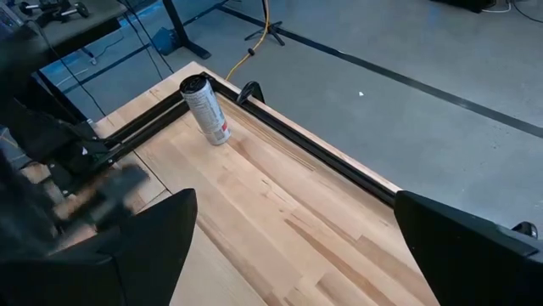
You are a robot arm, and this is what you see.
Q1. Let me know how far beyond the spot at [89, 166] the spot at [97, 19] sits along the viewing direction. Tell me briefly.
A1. Around 0.266m deeper.

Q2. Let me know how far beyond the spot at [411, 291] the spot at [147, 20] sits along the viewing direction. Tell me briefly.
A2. Around 2.737m deeper.

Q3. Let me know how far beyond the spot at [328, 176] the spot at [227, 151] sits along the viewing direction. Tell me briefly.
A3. Around 0.081m deeper.

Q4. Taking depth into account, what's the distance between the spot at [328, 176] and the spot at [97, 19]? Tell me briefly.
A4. About 0.892m, straight-line.

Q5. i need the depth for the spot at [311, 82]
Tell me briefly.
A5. Looks like 2.071m.

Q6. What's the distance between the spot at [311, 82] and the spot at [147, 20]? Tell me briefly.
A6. Roughly 2.276m.

